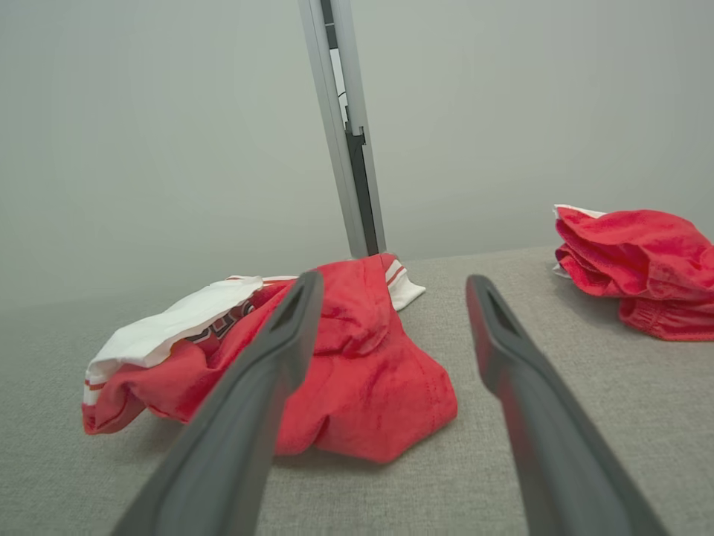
Input: Of the spot at [149, 74] and the spot at [645, 288], is the latter farther from the camera? (Y/N)
Output: N
Input: how far between the spot at [22, 454] and the spot at [149, 74]
Output: 0.633 meters
Input: How far is the spot at [323, 500] from where the picture was taken?
Output: 0.196 meters
Input: Out of the spot at [22, 454] and the spot at [413, 243], which one is the farther away?
Output: the spot at [413, 243]
Input: depth from camera for the spot at [709, 227]
Output: 0.638 meters
Input: How distant is the spot at [645, 288] from the spot at [413, 243]?
Output: 0.540 meters
